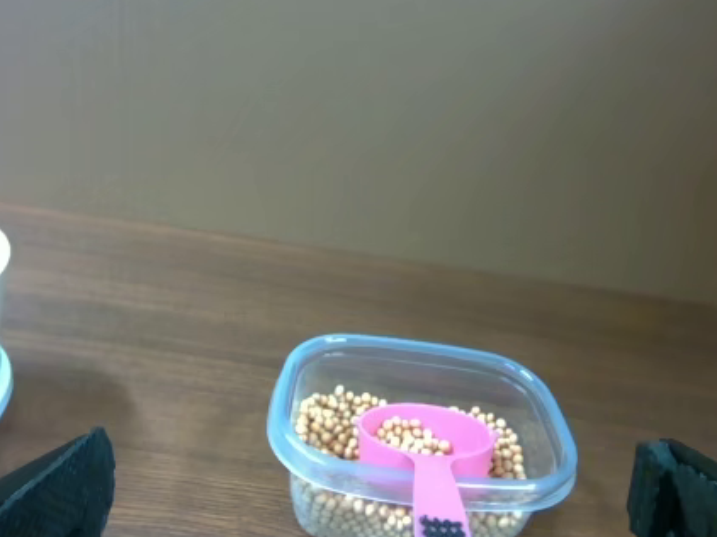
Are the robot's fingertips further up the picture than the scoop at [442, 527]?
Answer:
Yes.
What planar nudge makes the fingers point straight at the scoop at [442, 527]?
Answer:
About 2.3 cm right and 10.5 cm down.
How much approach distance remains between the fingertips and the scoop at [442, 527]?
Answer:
7.5 cm ahead.
